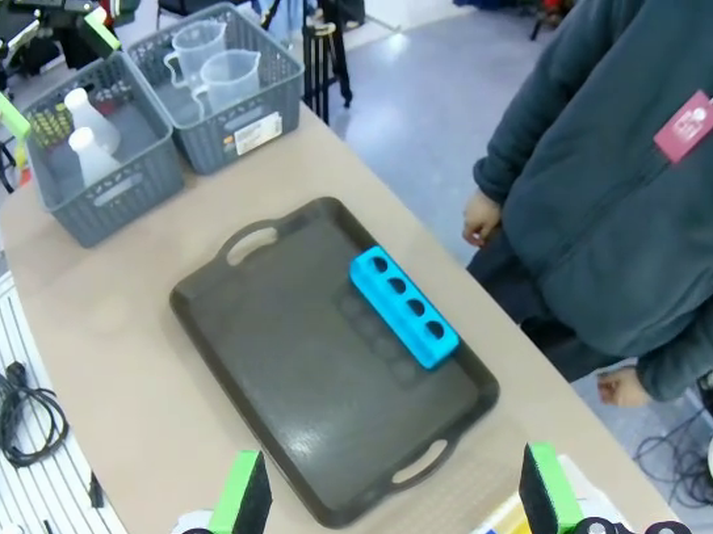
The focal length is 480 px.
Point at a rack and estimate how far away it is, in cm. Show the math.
Position in the image: (402, 305)
Edges: (358, 256), (447, 358)
Size in pixels = √((447 − 358)² + (358 − 256)²) = 135 px
True size ≈ 17.4 cm
Depth = focal length × true size / size in pixels = 480 × 17.4 / 135 = 61.9 cm
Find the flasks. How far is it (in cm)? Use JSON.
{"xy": [86, 135], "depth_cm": 56.3}
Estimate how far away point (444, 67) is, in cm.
220.4
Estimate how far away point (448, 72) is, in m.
2.185
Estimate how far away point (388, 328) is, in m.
0.641
